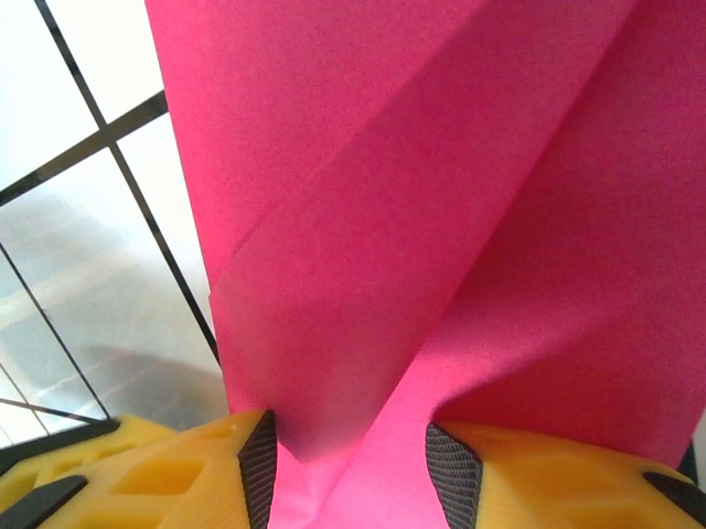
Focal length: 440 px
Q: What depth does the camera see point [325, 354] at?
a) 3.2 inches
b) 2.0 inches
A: a
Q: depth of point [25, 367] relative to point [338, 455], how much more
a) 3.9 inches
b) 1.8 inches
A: a
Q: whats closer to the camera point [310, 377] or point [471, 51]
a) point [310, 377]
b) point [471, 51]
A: b
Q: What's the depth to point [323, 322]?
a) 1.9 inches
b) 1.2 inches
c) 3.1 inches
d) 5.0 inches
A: c
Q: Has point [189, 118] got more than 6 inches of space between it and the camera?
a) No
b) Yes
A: a
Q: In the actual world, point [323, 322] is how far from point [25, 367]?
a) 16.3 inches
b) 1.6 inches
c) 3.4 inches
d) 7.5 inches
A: d
